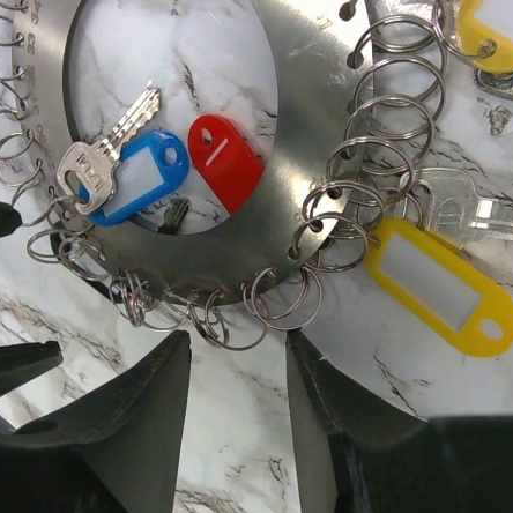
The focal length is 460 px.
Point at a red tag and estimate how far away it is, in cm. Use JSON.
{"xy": [230, 166], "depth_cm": 14.5}
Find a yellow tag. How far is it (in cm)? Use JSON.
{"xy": [466, 306], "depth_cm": 11.9}
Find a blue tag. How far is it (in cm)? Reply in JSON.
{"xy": [155, 162], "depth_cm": 15.7}
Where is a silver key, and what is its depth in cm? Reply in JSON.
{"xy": [94, 162], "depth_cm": 16.6}
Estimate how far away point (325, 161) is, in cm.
13.1
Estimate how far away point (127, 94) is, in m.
0.16
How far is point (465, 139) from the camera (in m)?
0.12
